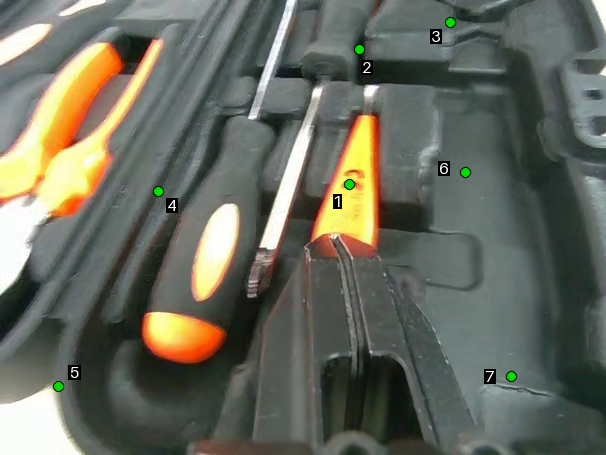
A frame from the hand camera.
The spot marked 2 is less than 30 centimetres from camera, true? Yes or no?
Yes.
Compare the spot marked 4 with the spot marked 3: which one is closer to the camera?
The spot marked 4.
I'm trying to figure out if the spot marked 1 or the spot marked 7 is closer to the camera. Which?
The spot marked 7.
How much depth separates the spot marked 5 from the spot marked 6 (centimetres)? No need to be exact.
Approximately 4 centimetres.
